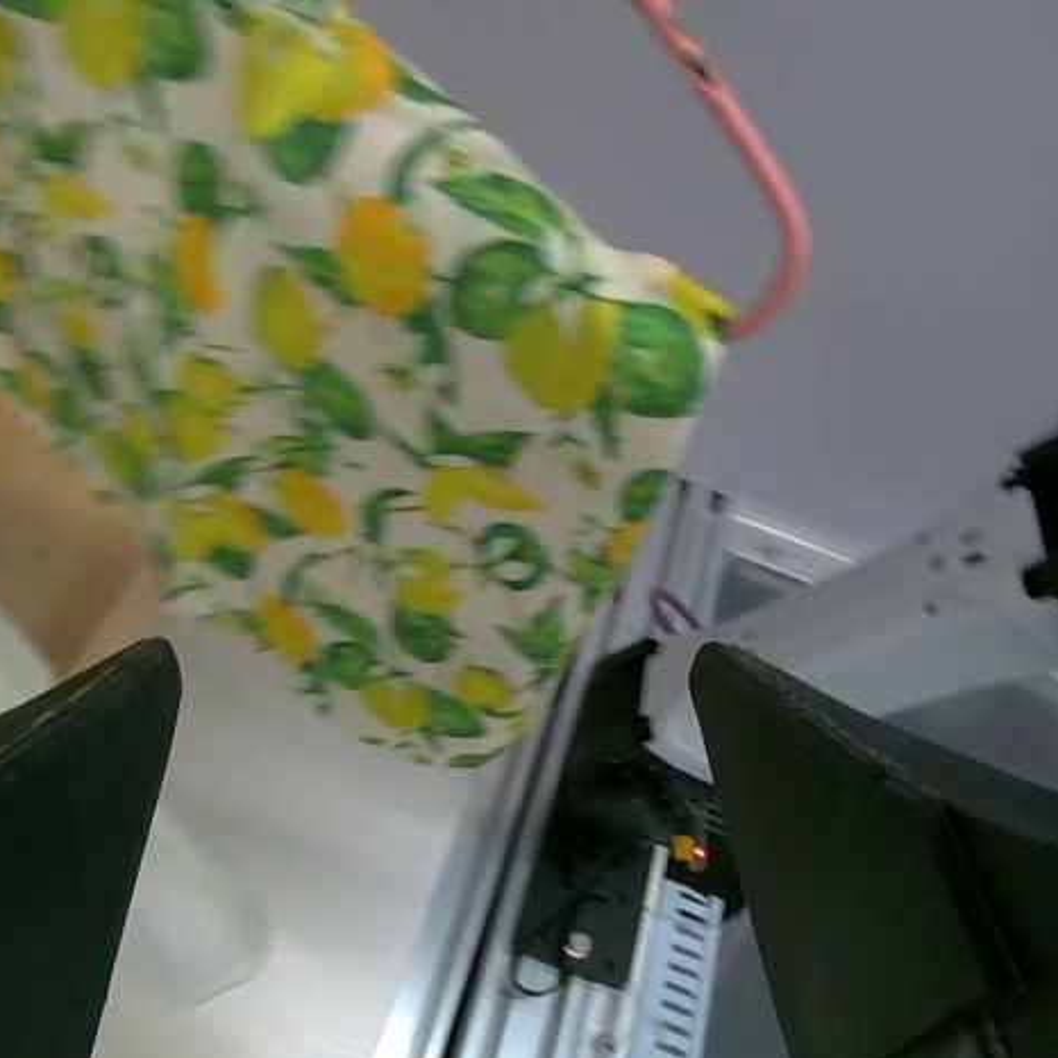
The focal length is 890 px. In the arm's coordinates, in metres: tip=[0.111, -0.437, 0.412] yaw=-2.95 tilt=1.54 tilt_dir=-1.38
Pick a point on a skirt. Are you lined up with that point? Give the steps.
Skirt: pixel (339, 341)
Going straight down, the gripper lands at: (306, 1056)
Gap right in the image: about -0.024 m (as if seen from straight overhead; perspective puts the point's pixel right of the landing spot)
Gap up in the image: about 0.080 m
Image right, in the arm's axes = (cos(yaw), sin(yaw)) = (cos(-2.95), sin(-2.95)) = (-0.982, -0.190)
Image up, in the arm's axes = (-sin(yaw), cos(yaw)) = (0.190, -0.982)
Move = gap right * image right + gap up * image up = -0.024 * (-0.982, -0.190) + 0.080 * (0.190, -0.982) = (0.039, -0.074) m
Goal = tip + move = (0.111, -0.437) + (0.039, -0.074) = (0.150, -0.511) m
Length of the move = sqrt(0.039^2 + (-0.074)^2) = 0.084 m
Lined up (within 0.02 m)? 0.084 >= 0.02, so no
